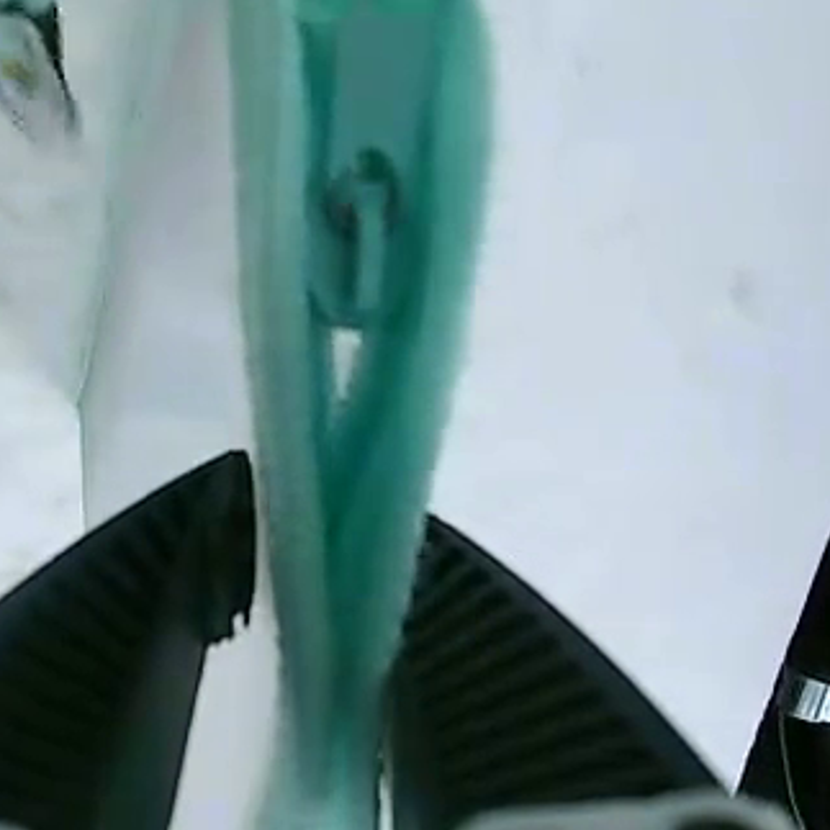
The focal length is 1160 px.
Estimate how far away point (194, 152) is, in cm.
30.8
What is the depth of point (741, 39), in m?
0.420
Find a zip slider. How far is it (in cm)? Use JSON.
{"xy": [389, 34], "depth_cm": 11.4}
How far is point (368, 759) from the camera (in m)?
0.115
